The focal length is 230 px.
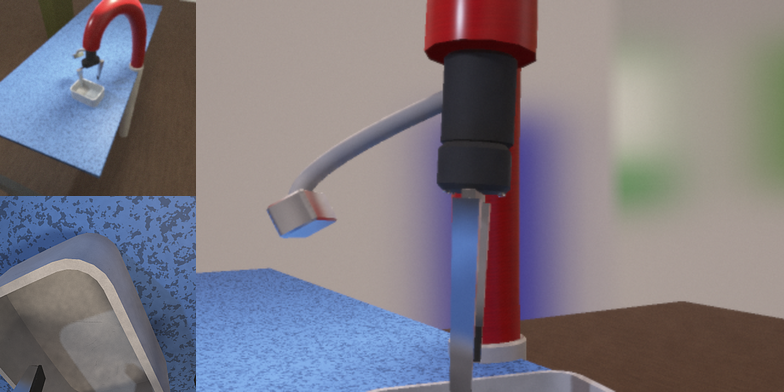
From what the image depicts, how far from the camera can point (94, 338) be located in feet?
0.668

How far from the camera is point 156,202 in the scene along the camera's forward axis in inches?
5.81

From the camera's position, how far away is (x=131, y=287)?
163mm

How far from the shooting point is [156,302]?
0.599ft

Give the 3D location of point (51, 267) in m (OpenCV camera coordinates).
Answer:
(-0.023, -0.013, 0.116)

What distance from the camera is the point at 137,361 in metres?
0.210

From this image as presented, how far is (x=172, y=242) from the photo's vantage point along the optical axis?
6.25 inches

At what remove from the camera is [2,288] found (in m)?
0.126

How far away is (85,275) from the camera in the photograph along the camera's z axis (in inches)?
6.96

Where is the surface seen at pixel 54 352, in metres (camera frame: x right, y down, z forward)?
(-0.042, 0.056, 0.218)

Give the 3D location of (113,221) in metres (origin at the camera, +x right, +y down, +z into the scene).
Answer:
(0.010, -0.050, 0.158)

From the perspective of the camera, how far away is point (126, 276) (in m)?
0.160
